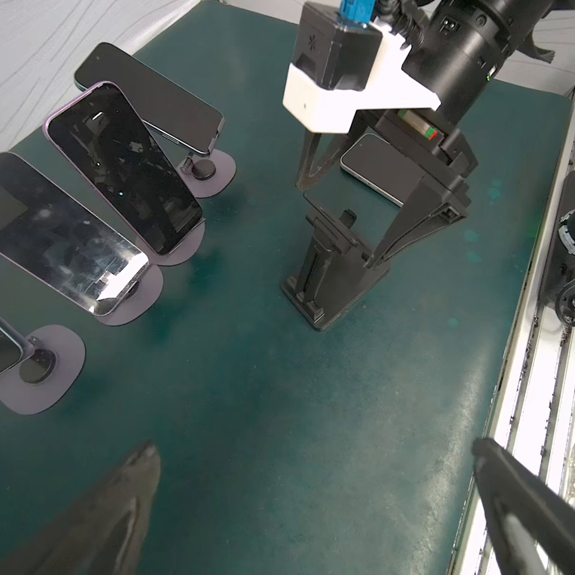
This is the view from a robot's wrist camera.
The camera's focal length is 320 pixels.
Q: With the camera's leftward direction counted as positive, is the sideways correction the gripper needs to line up with the silver phone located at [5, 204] negative or positive?
A: positive
Q: Compared with panning left, does panning the camera right carry more or less chance of the silver phone blocking the middle of the view?
A: less
